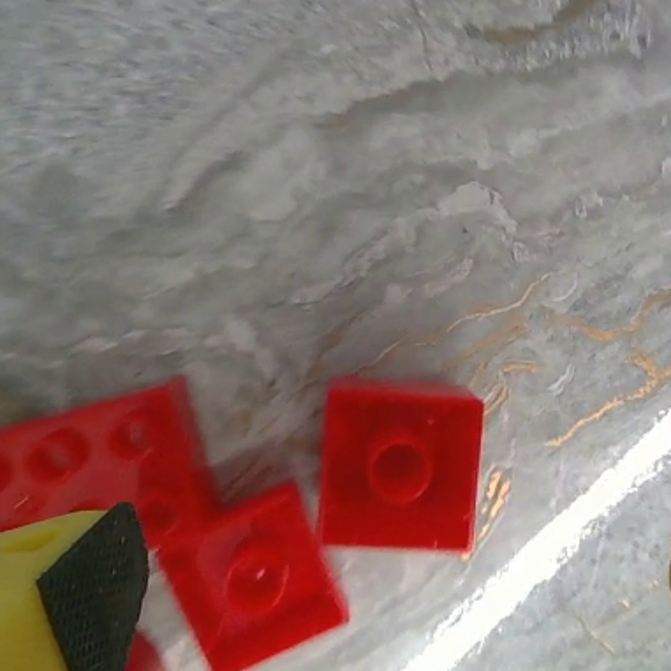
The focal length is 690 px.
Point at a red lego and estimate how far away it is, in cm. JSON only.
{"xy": [402, 453], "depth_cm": 14.0}
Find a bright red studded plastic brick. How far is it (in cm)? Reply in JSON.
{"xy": [131, 448], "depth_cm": 13.8}
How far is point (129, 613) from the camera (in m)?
0.090
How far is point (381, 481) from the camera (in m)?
0.140
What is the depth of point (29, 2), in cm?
15.2
